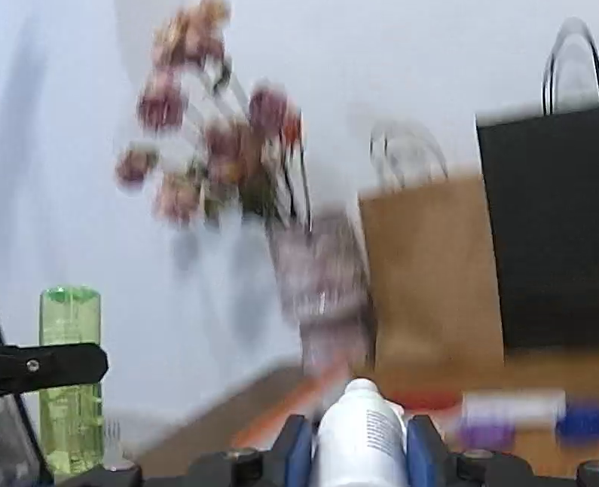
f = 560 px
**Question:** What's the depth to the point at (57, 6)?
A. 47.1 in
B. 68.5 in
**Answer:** A.

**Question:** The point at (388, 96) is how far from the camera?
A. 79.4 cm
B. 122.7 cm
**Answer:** A.

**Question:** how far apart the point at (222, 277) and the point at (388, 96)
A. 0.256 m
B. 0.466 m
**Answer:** B.

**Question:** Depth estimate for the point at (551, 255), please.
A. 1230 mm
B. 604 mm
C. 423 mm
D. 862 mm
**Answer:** B.

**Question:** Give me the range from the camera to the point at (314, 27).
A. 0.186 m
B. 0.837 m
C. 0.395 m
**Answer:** B.

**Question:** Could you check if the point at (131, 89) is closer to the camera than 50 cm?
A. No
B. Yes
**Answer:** A.

